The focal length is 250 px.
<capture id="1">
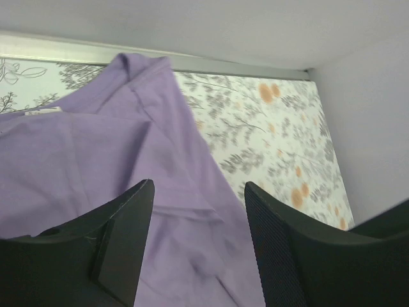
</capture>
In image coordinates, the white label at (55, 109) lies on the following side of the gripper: left.
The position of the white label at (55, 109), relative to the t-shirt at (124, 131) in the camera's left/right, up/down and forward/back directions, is 2 in to the left, 1 in up and 2 in back.
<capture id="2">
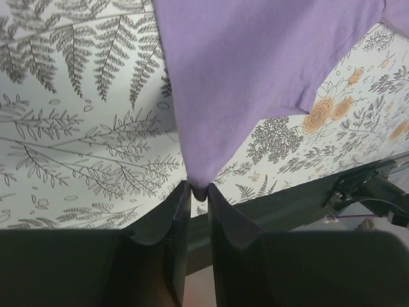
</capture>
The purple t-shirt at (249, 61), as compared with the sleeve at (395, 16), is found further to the left in the image.
